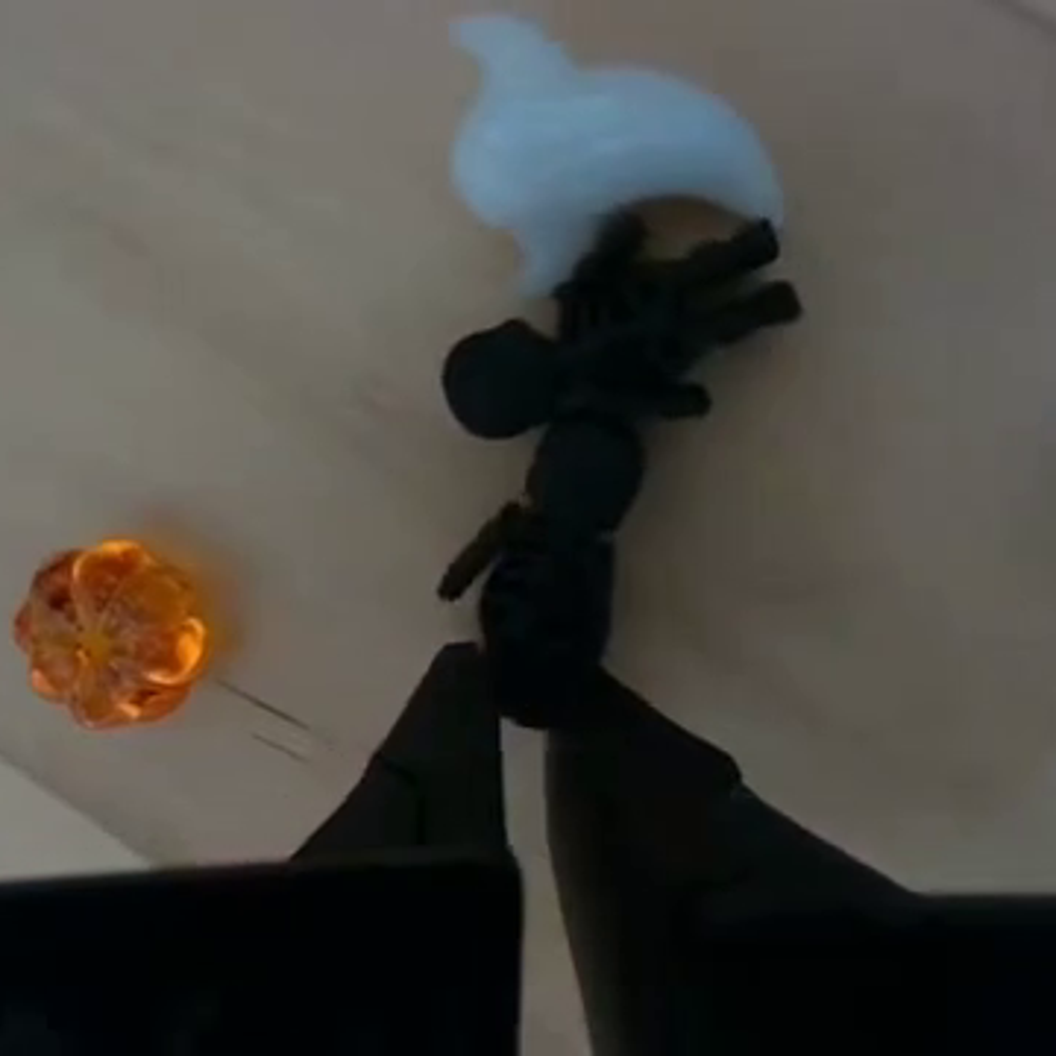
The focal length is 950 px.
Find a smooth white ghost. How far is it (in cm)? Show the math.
Pixel: (585, 142)
Edge pixels: (454, 171), (713, 96)
Size in the image = √((713 - 454)² + (171 - 96)²) = 270 px
Actual size ≈ 2.7 cm
Depth = focal length × actual size / size in the image = 950 × 2.7 / 270 = 9.5 cm
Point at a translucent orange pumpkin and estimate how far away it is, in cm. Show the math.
Pixel: (110, 620)
Edge pixels: (89, 548), (135, 721)
Size in the image = √((135 - 89)² + (721 - 548)²) = 179 px
Actual size ≈ 2.2 cm
Depth = focal length × actual size / size in the image = 950 × 2.2 / 179 = 11.7 cm
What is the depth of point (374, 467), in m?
0.109
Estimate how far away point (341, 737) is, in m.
0.119
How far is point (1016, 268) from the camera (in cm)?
9.0
